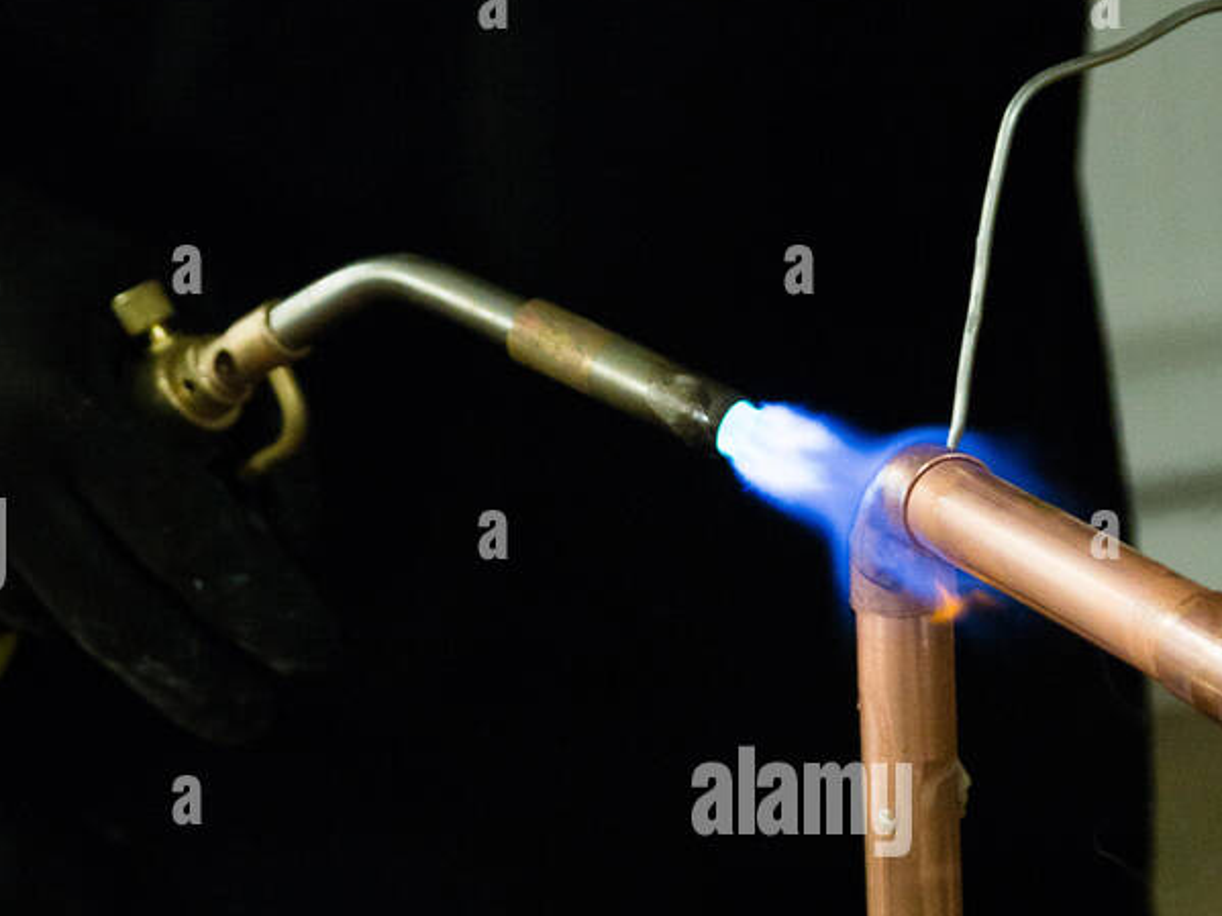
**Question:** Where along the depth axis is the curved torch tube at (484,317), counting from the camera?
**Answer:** around 93.4 cm

